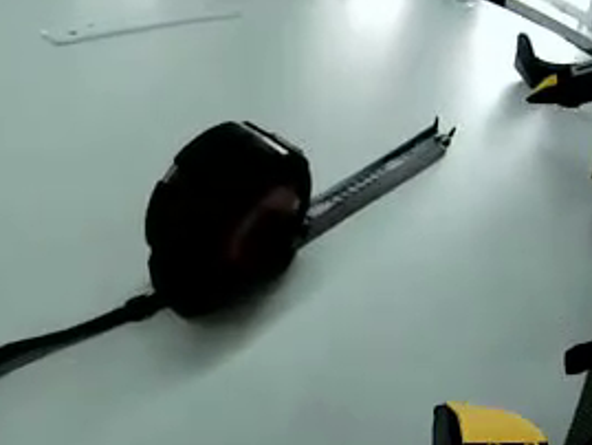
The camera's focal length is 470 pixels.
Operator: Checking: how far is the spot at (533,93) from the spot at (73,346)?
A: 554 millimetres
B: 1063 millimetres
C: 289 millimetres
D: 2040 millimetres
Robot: A: 554 millimetres
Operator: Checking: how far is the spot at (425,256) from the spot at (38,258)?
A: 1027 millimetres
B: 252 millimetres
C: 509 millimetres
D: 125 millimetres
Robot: B: 252 millimetres
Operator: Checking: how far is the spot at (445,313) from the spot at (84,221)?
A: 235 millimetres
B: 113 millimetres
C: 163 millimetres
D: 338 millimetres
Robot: A: 235 millimetres
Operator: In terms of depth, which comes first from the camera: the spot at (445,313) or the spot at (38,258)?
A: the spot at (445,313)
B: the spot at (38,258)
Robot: B: the spot at (38,258)
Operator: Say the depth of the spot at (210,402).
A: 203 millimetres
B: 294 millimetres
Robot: A: 203 millimetres
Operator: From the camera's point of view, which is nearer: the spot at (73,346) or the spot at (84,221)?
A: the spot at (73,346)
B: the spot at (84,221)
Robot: A: the spot at (73,346)
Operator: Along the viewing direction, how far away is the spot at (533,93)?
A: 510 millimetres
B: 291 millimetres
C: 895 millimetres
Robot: A: 510 millimetres
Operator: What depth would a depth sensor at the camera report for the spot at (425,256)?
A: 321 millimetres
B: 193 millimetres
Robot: A: 321 millimetres
